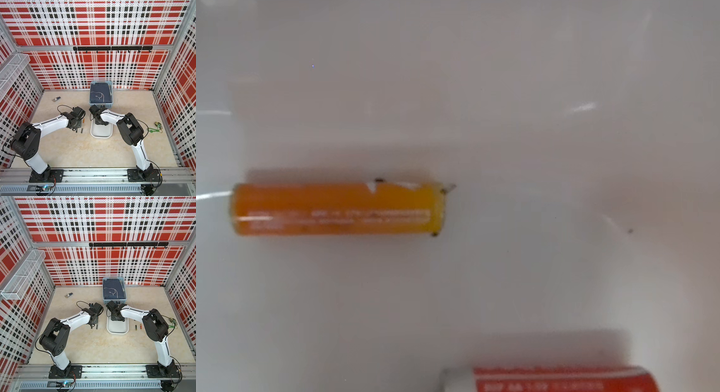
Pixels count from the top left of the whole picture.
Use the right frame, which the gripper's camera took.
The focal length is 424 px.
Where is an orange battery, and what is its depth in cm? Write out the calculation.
Location: (335, 210)
Endpoints: (229, 208), (445, 207)
Size in the image = √((445 - 229)² + (208 - 207)²) = 216 px
True size ≈ 4.4 cm
Depth = focal length · true size / size in the image = 424 · 4.4 / 216 = 8.6 cm
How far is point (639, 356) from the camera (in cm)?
10.5
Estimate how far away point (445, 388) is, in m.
0.095
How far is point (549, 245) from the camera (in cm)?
10.0
